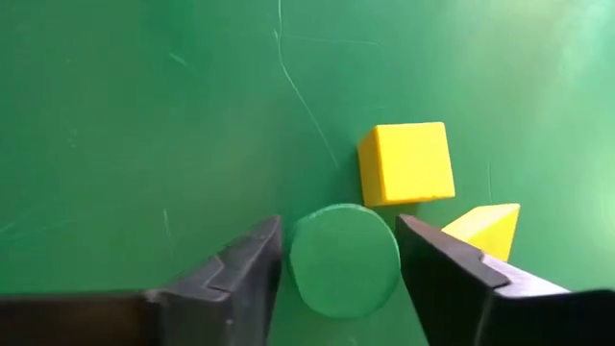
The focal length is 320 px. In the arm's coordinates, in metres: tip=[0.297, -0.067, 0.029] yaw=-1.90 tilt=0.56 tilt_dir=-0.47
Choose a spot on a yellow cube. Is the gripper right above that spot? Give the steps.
Yellow cube: at (405, 160)
Spot straight below the gripper: (345, 228)
Offset right in the picture ≈ 0.026 m
Offset up in the picture ≈ 0.026 m
Picture right, in the arm's axes = (cos(yaw), sin(yaw)) = (cos(-1.90), sin(-1.90)) = (-0.323, -0.946)
Picture up, in the arm's axes = (-sin(yaw), cos(yaw)) = (0.946, -0.323)
Move = offset right * picture right + offset up * picture up = 0.026 * (-0.323, -0.946) + 0.026 * (0.946, -0.323) = (0.016, -0.033) m
Goal = tip + move = (0.297, -0.067) + (0.016, -0.033) = (0.313, -0.100) m
Length of the move = sqrt(0.016^2 + (-0.033)^2) = 0.037 m
Lined up (within 0.02 m)? 0.037 >= 0.02, so no
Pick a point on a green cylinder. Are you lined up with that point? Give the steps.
Green cylinder: at (343, 259)
Spot straight below the gripper: (345, 228)
Offset right in the picture ≈ -0.005 m
Offset up in the picture ≈ -0.009 m
Picture right, in the arm's axes = (cos(yaw), sin(yaw)) = (cos(-1.90), sin(-1.90)) = (-0.323, -0.946)
Picture up, in the arm's axes = (-sin(yaw), cos(yaw)) = (0.946, -0.323)
Move = offset right * picture right + offset up * picture up = -0.005 * (-0.323, -0.946) + (-0.009) * (0.946, -0.323) = (-0.007, 0.008) m
Goal = tip + move = (0.297, -0.067) + (-0.007, 0.008) = (0.290, -0.059) m
Length of the move = sqrt((-0.007)^2 + 0.008^2) = 0.011 m
Lined up (within 0.02 m)? 0.011 < 0.02, so yes
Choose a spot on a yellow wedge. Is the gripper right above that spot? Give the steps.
Yellow wedge: at (485, 229)
Spot straight below the gripper: (345, 228)
Offset right in the picture ≈ 0.061 m
Offset up in the picture ≈ 0.000 m
Picture right, in the arm's axes = (cos(yaw), sin(yaw)) = (cos(-1.90), sin(-1.90)) = (-0.323, -0.946)
Picture up, in the arm's axes = (-sin(yaw), cos(yaw)) = (0.946, -0.323)
Move = offset right * picture right + offset up * picture up = 0.061 * (-0.323, -0.946) + 0.000 * (0.946, -0.323) = (-0.020, -0.058) m
Goal = tip + move = (0.297, -0.067) + (-0.020, -0.058) = (0.277, -0.125) m
Length of the move = sqrt((-0.020)^2 + (-0.058)^2) = 0.061 m
Lined up (within 0.02 m)? 0.061 >= 0.02, so no
